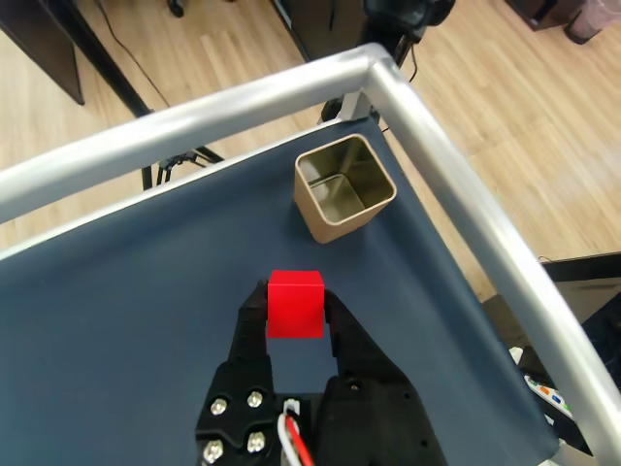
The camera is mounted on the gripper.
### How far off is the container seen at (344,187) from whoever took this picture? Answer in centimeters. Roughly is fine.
Approx. 30 cm.

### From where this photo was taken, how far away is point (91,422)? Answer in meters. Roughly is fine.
Approx. 0.23 m.

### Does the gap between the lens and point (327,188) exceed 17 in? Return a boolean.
False

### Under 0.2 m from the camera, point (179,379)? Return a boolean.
False

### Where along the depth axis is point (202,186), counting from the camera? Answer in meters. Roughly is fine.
Approx. 0.29 m.

